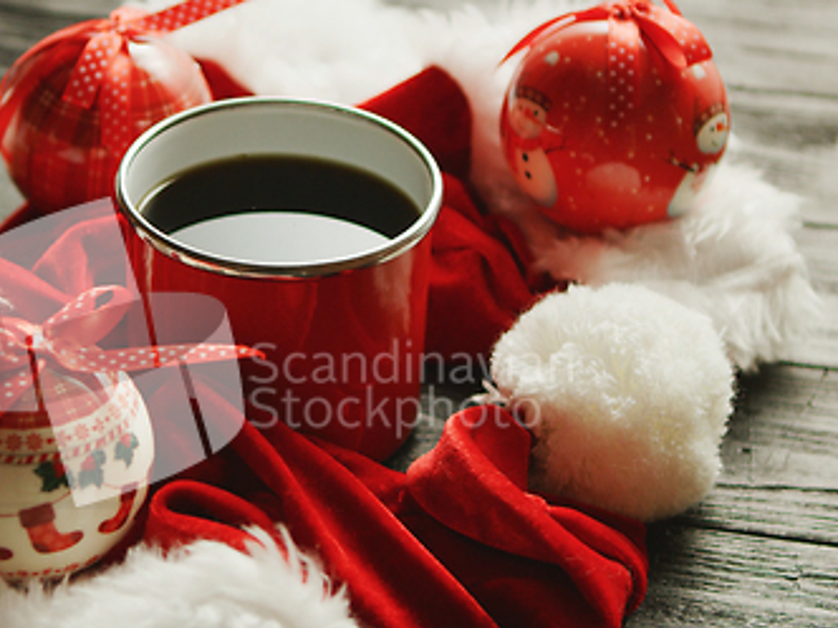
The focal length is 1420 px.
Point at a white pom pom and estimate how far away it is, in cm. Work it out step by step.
Position in the image: (619, 397)
Opposite edges: (536, 306), (705, 493)
Size in pixels = √((705 - 536)² + (493 - 306)²) = 252 px
Real size ≈ 6.6 cm
Depth = focal length × real size / size in pixels = 1420 × 6.6 / 252 = 37.2 cm
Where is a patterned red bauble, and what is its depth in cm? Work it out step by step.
Position in the image: (84, 134)
Opposite edges: (13, 180), (188, 56)
Size in pixels = √((188 - 13)² + (180 - 56)²) = 214 px
Real size ≈ 6.6 cm
Depth = focal length × real size / size in pixels = 1420 × 6.6 / 214 = 43.8 cm
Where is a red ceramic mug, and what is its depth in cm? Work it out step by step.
Position in the image: (294, 255)
Opposite edges: (198, 107), (410, 432)
Size in pixels = √((410 - 198)² + (432 - 107)²) = 388 px
Real size ≈ 10.4 cm
Depth = focal length × real size / size in pixels = 1420 × 10.4 / 388 = 38.1 cm
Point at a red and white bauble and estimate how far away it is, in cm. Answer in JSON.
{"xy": [31, 477], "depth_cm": 32.1}
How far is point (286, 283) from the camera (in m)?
0.345
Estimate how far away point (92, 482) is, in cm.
32.7
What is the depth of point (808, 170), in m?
0.517
